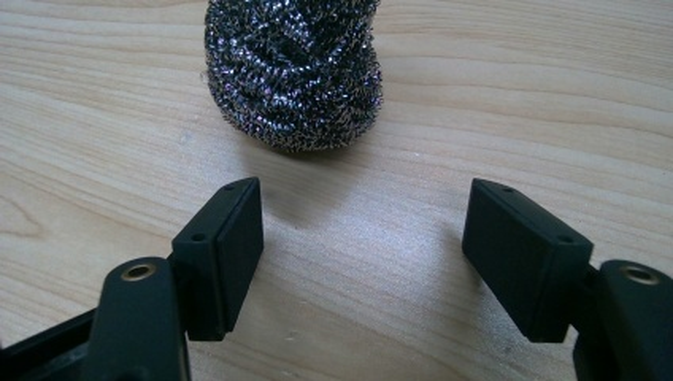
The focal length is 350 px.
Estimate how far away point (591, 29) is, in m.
0.16
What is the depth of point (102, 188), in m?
0.12
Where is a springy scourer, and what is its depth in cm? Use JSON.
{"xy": [296, 69], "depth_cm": 8.9}
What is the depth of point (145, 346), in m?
0.05
